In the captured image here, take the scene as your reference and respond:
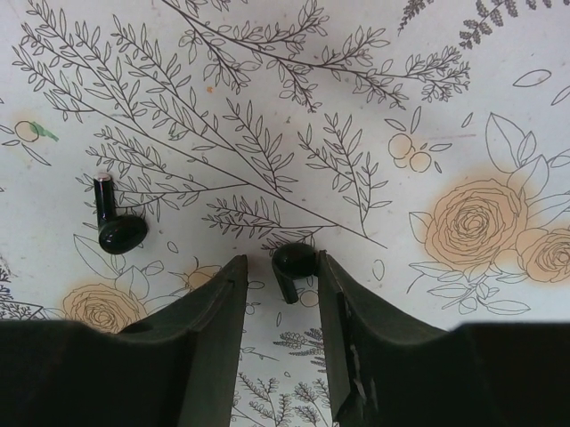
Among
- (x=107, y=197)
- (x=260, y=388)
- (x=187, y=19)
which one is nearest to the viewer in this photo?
(x=187, y=19)

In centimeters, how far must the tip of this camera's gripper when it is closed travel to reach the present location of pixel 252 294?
2.3

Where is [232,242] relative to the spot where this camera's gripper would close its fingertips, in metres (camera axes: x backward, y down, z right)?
(0.001, -0.009, -0.021)

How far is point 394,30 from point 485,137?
0.052 meters

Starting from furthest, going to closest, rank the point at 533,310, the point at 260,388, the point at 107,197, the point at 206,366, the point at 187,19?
the point at 260,388
the point at 533,310
the point at 107,197
the point at 187,19
the point at 206,366

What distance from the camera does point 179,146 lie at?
0.132 m

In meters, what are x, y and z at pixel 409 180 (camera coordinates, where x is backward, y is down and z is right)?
(-0.137, -0.015, 0.049)

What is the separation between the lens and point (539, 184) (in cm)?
13.7

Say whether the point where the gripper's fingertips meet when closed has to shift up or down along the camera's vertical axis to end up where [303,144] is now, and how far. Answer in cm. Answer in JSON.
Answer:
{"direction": "up", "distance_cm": 4.6}

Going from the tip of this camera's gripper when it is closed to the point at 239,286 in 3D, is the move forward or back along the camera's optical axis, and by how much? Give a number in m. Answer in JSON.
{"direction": "back", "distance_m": 0.029}

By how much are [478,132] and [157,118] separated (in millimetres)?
119

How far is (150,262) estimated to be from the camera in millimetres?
153

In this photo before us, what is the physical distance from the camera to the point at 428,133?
129 millimetres

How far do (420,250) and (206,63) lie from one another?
0.113 m

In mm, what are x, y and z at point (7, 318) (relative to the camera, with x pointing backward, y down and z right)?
(-167, 49, -134)

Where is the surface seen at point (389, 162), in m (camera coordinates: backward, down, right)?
(-0.134, -0.021, 0.040)

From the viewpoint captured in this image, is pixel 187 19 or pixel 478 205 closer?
pixel 187 19

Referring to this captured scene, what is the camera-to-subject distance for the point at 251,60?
12.0 cm

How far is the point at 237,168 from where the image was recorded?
135 millimetres

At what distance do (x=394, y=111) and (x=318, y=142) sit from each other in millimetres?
30

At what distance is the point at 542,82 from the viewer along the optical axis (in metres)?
0.122

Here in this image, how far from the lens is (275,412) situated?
19.1cm

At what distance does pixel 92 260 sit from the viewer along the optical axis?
0.153 metres

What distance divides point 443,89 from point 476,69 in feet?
0.040

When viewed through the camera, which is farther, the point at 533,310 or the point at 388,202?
the point at 533,310

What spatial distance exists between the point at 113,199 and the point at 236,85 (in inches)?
2.65

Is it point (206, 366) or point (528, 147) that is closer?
point (206, 366)
